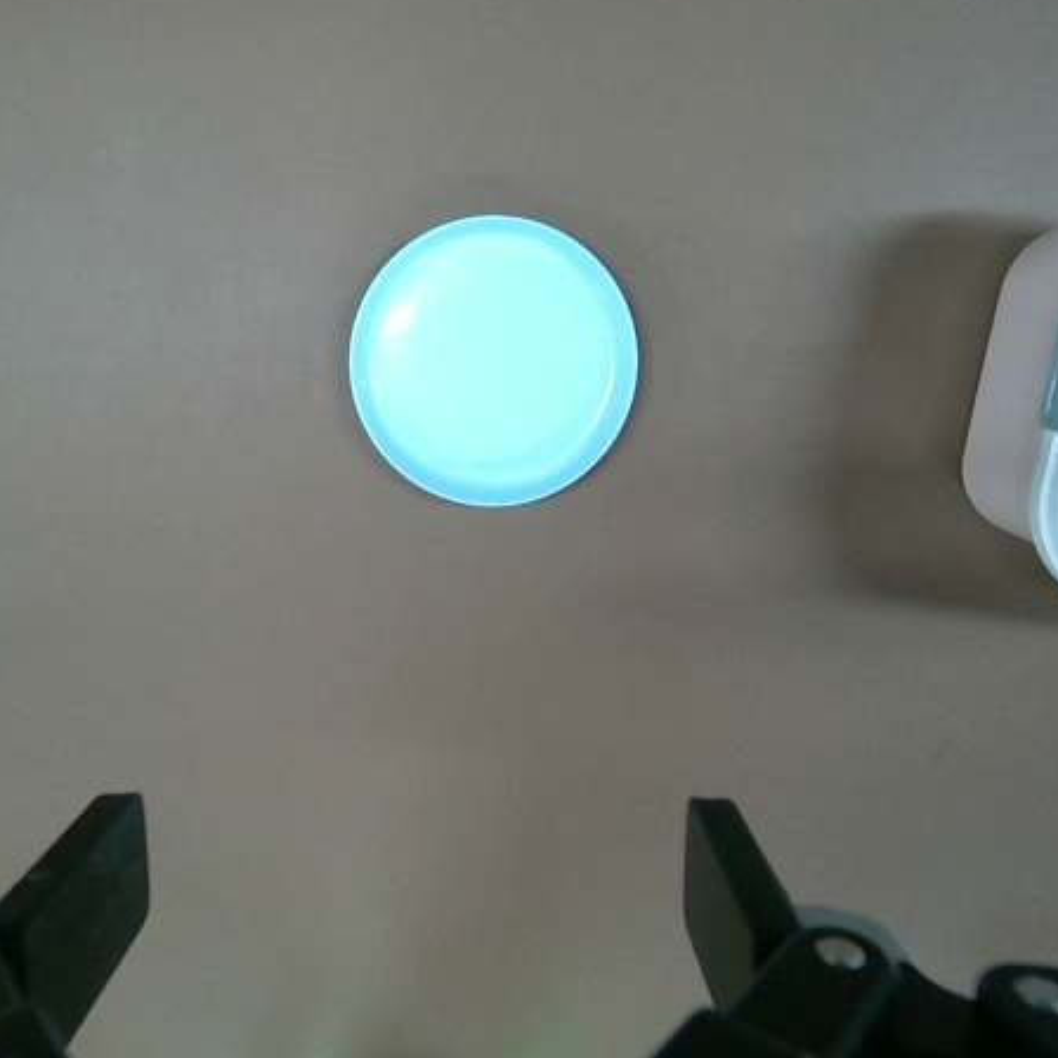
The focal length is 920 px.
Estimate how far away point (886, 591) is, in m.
0.623
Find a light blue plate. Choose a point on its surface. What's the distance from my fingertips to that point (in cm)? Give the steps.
Where the fingertips would meet: at (415, 849), depth ≈ 16.4 cm
Light blue plate: at (494, 345), depth ≈ 59.8 cm
Ahead = object depth − fingertip depth = 59.8 − 16.4 = 43.4 cm
Right of the fingertips ≈ 2.5 cm
Down from the fingertips ≈ -16.5 cm
Total distance = √(ahead² + right² + down²) = √(43.4² + 2.5² + (-16.5)²) = 46.5 cm
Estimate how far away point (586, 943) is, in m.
0.670
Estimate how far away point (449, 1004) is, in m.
0.681
